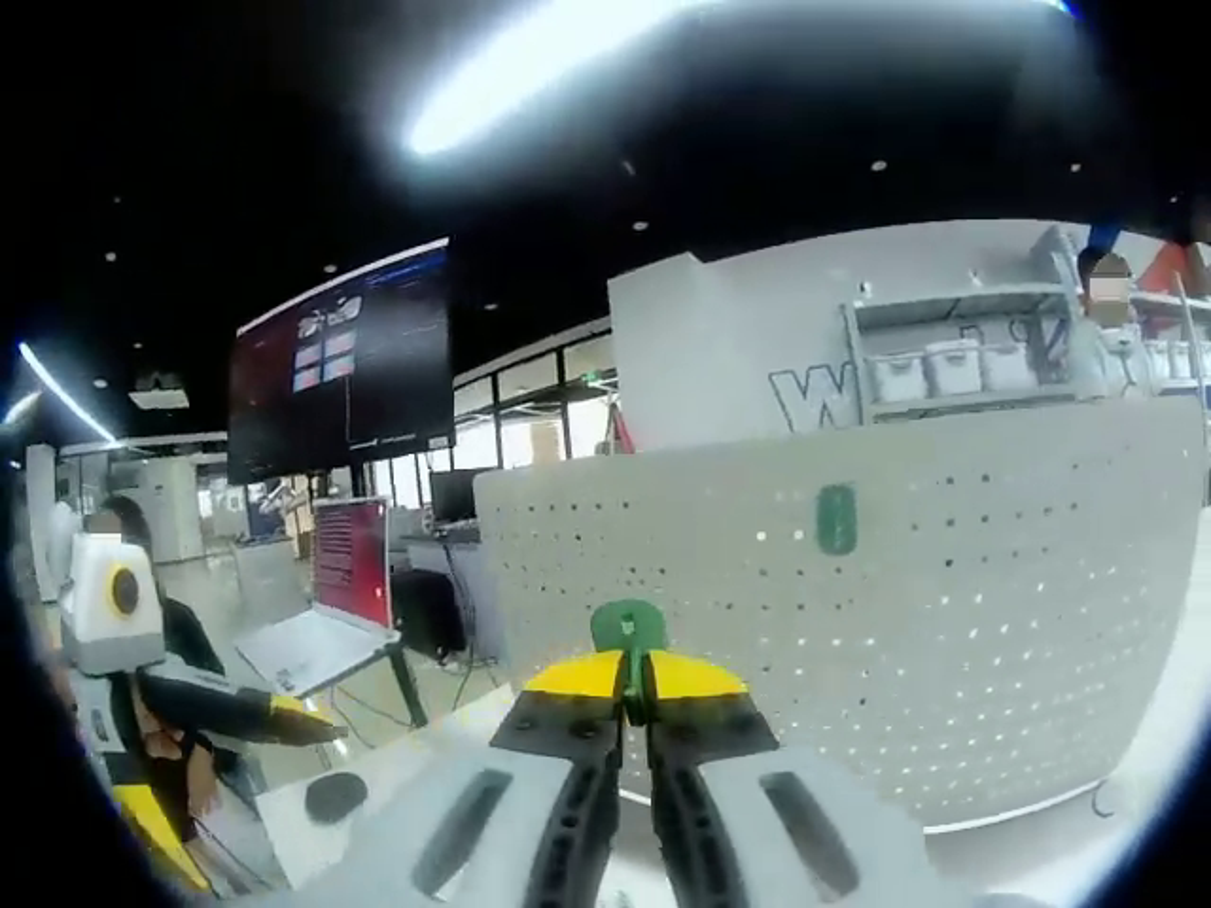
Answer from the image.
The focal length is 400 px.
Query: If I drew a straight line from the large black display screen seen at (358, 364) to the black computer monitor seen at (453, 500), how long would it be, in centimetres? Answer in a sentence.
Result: In the real scene, the large black display screen seen at (358, 364) and the black computer monitor seen at (453, 500) are separated by 225.5 centimetres, point to point.
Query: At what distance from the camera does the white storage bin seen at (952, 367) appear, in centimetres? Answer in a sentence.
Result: Measured from the camera, the white storage bin seen at (952, 367) is 146.6 centimetres away.
